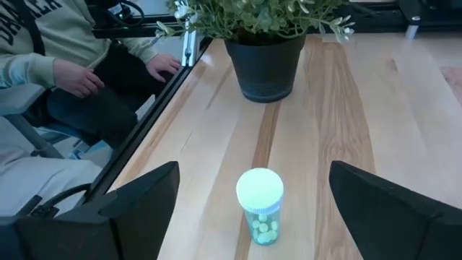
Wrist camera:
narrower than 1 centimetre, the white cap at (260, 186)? no
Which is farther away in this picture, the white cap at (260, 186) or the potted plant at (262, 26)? The potted plant is further away.
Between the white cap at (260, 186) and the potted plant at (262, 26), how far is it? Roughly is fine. Roughly 11 centimetres.
